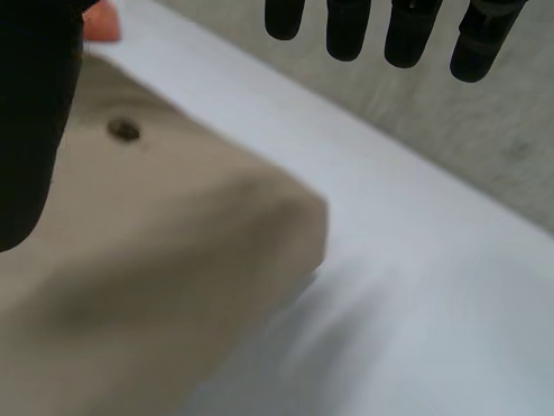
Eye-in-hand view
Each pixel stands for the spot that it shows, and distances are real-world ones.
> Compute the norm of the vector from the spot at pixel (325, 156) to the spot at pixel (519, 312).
The distance of the spot at pixel (325, 156) from the spot at pixel (519, 312) is about 239 mm.
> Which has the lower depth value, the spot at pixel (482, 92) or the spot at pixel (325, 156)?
Of the spot at pixel (482, 92) and the spot at pixel (325, 156), nearest the camera position is the spot at pixel (325, 156).
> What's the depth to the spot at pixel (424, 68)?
Along the camera's viewing axis, the spot at pixel (424, 68) is 628 mm out.
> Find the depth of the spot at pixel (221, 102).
The spot at pixel (221, 102) is at a depth of 505 mm.
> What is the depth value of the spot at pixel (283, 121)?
From the look of it, the spot at pixel (283, 121) is 536 mm from the camera.
